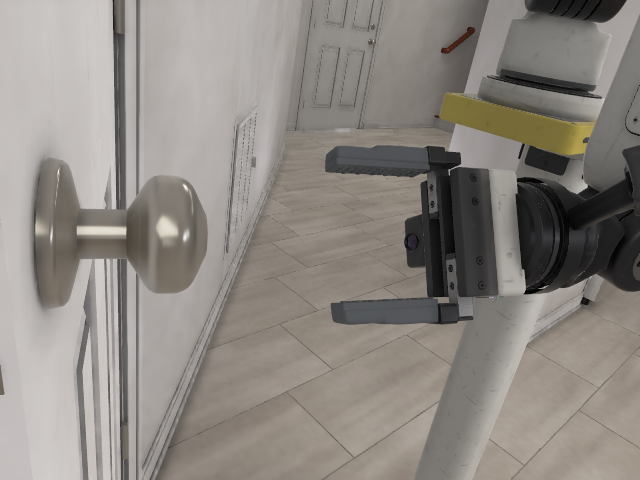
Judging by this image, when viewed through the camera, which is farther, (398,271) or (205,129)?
(398,271)

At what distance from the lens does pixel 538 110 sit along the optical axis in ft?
1.649

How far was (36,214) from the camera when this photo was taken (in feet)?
0.576

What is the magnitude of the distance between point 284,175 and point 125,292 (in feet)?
9.380

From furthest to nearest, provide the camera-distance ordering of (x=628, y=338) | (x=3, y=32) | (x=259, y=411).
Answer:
(x=628, y=338) > (x=259, y=411) > (x=3, y=32)

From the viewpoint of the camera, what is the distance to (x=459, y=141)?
100.52 inches

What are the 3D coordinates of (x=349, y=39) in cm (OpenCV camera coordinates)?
(31.3, -212.8, 510.9)

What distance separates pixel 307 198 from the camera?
3.218m

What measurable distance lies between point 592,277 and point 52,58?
2.583 metres

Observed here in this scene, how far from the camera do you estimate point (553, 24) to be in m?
0.523

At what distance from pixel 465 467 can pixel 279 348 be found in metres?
0.955

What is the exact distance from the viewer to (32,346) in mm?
176

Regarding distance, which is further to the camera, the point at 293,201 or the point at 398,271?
the point at 293,201

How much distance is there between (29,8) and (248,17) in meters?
1.560

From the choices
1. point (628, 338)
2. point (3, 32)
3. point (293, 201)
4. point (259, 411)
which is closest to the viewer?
point (3, 32)

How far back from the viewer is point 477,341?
2.536 feet

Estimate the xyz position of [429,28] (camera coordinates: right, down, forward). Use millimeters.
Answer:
(1336, -2581, 5875)

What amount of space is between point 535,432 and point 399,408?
0.440 metres

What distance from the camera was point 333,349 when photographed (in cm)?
176.2

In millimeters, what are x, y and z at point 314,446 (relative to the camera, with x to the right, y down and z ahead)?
(-15, 577, 1346)

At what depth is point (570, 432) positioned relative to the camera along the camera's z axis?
155.9 cm

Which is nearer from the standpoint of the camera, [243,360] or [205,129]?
[205,129]

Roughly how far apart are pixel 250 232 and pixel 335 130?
3.200m
